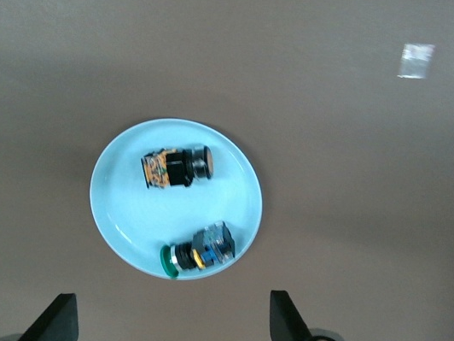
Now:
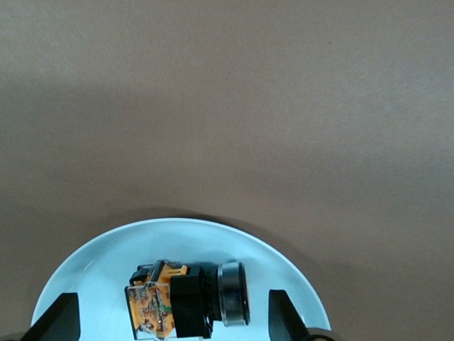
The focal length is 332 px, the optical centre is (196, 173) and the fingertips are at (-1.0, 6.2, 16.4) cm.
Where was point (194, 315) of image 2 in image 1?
[179, 173]
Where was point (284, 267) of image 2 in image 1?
[232, 149]
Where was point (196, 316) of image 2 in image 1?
[180, 173]
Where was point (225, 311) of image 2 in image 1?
[196, 170]
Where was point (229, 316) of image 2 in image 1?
[198, 173]
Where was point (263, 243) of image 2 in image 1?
[220, 134]
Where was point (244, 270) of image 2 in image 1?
[207, 150]
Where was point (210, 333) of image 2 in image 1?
[188, 184]
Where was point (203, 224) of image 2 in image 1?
[186, 123]
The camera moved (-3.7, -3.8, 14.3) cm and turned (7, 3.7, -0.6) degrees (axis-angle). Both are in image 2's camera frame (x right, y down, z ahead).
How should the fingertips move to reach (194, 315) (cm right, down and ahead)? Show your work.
In image 1: (179, 173)
Lens distortion: small
Without the rotation = (179, 173) rotated by (-7, -3.7, 0.6) degrees = (157, 214)
Disparity in y = 214 - 315 = -101 px
Pixels from centre = 214 - 173 = 41 px
Depth = (focal length * move down - pixels from centre * move ahead) / disparity = (332 * (-3.8) - 41 * 14.3) / (-101) = (-1261.6 - 586.3) / (-101) = -1847.9 / (-101) = 18.3 cm
Right of the camera = (x - centre x) * depth / focal length = (194 - 196) * 18.3 / 332 = -0.1 cm
Down from the camera = (y - centre y) * depth / focal length = (315 - 173) * 18.3 / 332 = 7.8 cm
From the fingertips = (right, down, depth) - fingertips = (-0.1, 7.8, 18.3) - (-1.0, 6.2, 16.4) = (0.9, 1.6, 1.9) cm
Would closing now pinch that exact spot? no
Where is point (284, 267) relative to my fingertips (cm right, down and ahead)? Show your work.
In image 1: (232, 149)
Lens distortion: small
Without the rotation = (232, 149) rotated by (-7, -3.7, 0.6) degrees = (210, 190)
Disparity in y = 190 - 267 = -77 px
Pixels from centre = 190 - 173 = 17 px
Depth = (focal length * move down - pixels from centre * move ahead) / disparity = (332 * (-3.8) - 17 * 14.3) / (-77) = (-1261.6 - 243.1) / (-77) = -1504.7 / (-77) = 19.5 cm
Right of the camera = (x - centre x) * depth / focal length = (284 - 196) * 19.5 / 332 = 5.2 cm
Down from the camera = (y - centre y) * depth / focal length = (267 - 173) * 19.5 / 332 = 5.5 cm
From the fingertips = (right, down, depth) - fingertips = (5.2, 5.5, 19.5) - (-1.0, 6.2, 16.4) = (6.2, -0.7, 3.1) cm
Would closing now pinch that exact spot? no
